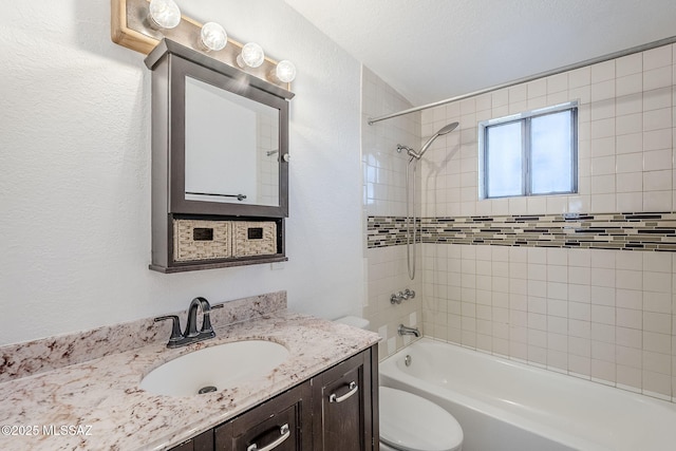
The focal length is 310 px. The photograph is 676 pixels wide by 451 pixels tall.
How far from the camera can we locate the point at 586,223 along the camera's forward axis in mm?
1986

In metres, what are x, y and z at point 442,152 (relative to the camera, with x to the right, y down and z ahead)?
(0.87, -0.61, 2.60)

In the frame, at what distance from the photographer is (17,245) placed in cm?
86

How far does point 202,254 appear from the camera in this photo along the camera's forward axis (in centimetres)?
112

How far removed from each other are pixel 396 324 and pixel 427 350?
1.28 ft

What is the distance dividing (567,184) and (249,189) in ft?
6.92

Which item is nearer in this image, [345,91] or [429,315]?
[345,91]

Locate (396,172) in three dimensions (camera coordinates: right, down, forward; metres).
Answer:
(0.45, -0.41, 2.38)

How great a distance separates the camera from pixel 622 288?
6.18 ft

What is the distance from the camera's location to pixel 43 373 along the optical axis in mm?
870

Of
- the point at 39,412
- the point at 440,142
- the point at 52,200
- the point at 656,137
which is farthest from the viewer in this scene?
the point at 440,142

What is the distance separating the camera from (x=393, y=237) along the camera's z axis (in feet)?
7.67

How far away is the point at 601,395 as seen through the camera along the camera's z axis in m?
1.89

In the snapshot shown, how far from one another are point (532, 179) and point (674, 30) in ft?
3.33

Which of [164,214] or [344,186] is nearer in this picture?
[164,214]

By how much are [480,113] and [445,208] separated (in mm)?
780

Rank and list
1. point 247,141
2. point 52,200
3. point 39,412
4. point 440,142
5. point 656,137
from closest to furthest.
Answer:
point 39,412, point 52,200, point 247,141, point 656,137, point 440,142

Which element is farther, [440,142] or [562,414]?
[440,142]

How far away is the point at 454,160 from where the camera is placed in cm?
254

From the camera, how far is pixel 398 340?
7.82 feet

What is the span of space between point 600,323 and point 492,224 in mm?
884

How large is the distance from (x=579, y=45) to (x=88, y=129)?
97.8 inches

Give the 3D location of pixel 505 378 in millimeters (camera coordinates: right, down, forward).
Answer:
(1192, 1091, 2205)
